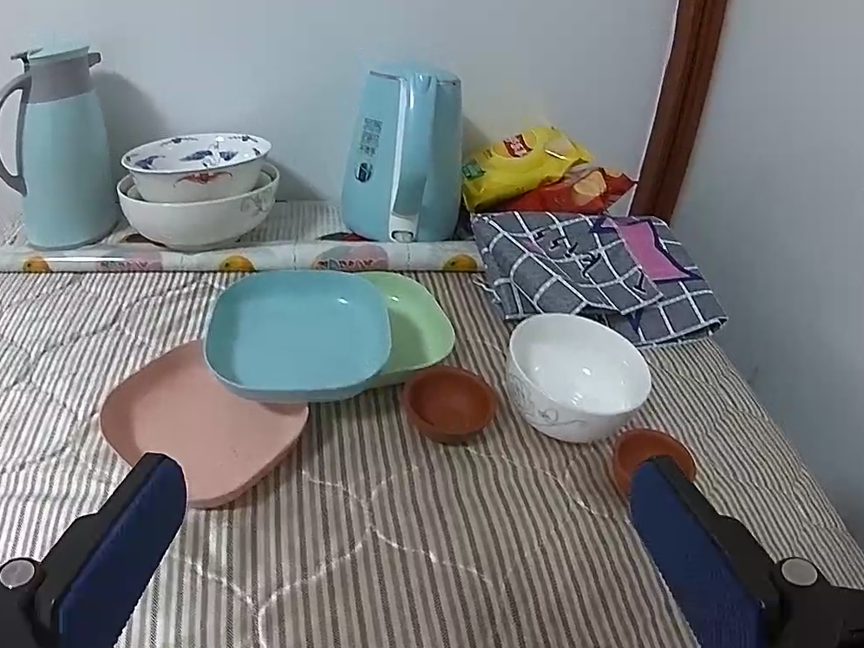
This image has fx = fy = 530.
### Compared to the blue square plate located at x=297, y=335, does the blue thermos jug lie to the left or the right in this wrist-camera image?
left

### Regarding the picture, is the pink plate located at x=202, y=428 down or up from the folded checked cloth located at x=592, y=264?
down

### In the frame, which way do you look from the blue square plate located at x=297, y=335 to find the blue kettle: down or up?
up

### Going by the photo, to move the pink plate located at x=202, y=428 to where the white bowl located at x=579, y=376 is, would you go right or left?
right

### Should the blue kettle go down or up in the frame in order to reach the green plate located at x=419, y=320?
down

